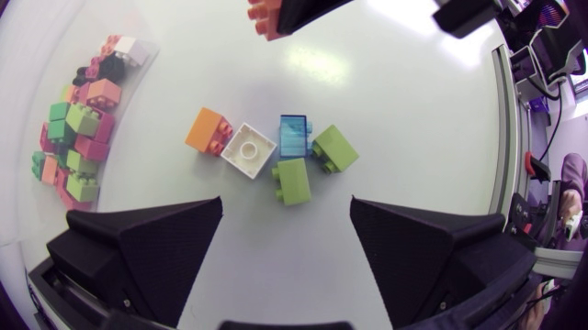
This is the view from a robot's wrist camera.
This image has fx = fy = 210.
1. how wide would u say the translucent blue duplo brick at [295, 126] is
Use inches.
It measures about 0.8 inches.
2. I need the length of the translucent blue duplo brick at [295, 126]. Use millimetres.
30 millimetres.
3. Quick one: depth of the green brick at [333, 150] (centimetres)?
Around 14.8 centimetres.
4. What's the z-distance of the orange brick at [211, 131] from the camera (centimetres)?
14.8 centimetres, roughly.
